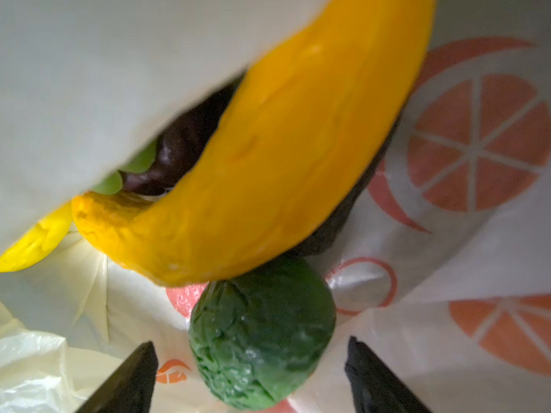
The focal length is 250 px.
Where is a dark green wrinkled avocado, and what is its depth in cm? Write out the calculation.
Pixel: (262, 317)
Endpoints: (196, 361), (335, 309)
Size in pixels = √((335 - 196)² + (361 - 309)²) = 148 px
Physical size ≈ 5.7 cm
Depth = focal length × physical size / size in pixels = 250 × 5.7 / 148 = 9.6 cm
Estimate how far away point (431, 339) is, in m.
0.117
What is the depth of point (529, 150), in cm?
9.0
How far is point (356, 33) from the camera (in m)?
0.049
